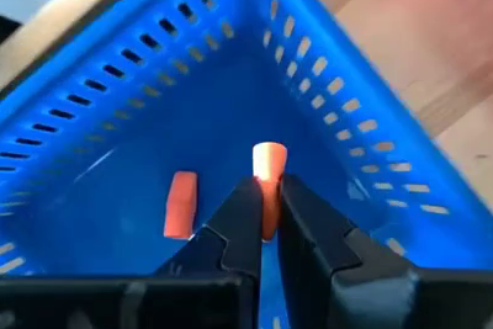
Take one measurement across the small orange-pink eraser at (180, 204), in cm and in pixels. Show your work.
Actual size ≈ 2.4 cm
Edge pixels: (177, 238), (185, 171)
Size in the image = √((185 - 177)² + (238 - 171)²) = 67 px
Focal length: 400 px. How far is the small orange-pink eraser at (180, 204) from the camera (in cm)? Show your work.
Distance from the camera = focal length × actual size / size in the image = 400 × 2.4 / 67 = 14.3 cm
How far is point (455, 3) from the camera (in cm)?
14.1
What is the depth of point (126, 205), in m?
0.16
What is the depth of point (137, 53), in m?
0.12
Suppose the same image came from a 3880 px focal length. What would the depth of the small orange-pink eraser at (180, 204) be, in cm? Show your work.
Distance from the camera = focal length × actual size / size in the image = 3880 × 2.4 / 67 = 139.0 cm
